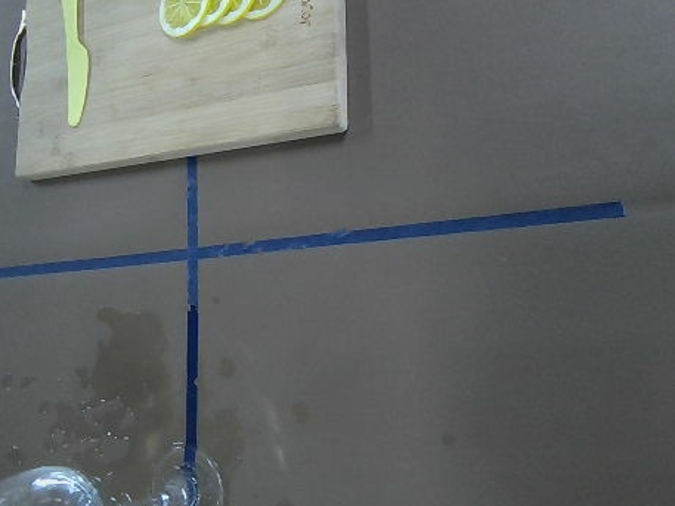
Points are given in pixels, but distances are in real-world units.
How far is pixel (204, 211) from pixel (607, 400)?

12.9 in.

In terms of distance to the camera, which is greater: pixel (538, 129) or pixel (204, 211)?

Pixel (204, 211).

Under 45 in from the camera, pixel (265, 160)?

Yes.

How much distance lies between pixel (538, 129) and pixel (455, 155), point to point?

2.3 in.

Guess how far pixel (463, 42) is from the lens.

19.3 in.

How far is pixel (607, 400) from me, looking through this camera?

16.8 in.

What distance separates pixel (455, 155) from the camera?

19.0 in.

